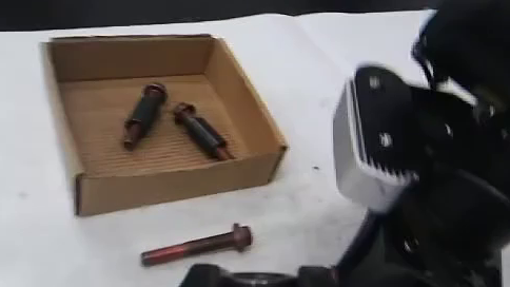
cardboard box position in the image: 177,177
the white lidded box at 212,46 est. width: No white lidded box in view
